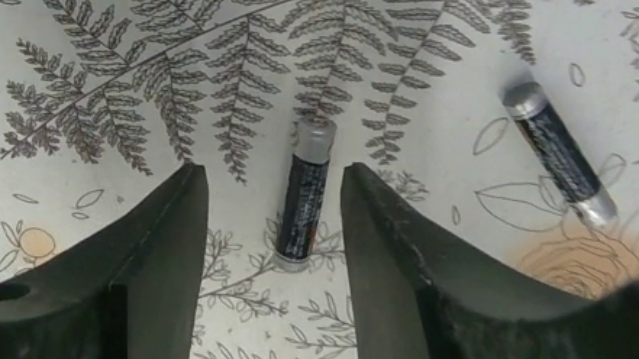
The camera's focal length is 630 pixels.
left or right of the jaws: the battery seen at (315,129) right
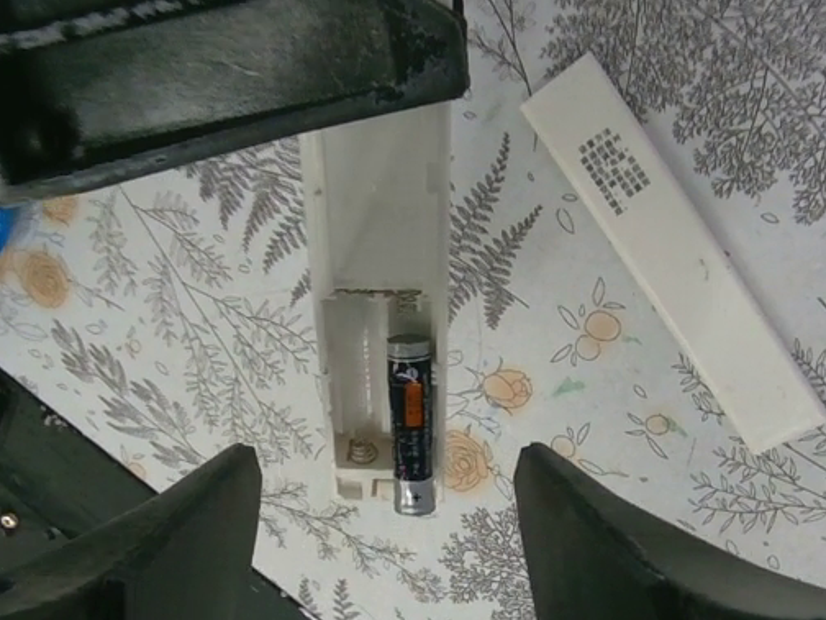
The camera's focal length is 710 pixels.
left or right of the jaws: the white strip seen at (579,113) right
